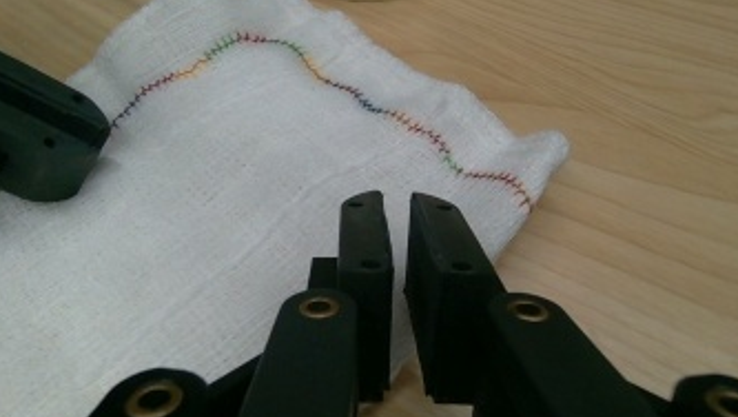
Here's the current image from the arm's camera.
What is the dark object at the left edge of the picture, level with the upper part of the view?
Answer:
It is a black piece with small holes in it that looks like part of another gripper.
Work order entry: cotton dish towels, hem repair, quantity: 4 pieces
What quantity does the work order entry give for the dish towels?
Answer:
4 pieces
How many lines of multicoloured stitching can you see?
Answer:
Just one
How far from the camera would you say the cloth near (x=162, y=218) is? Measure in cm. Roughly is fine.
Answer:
11 centimeters
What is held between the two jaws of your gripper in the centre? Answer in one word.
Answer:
Nothing
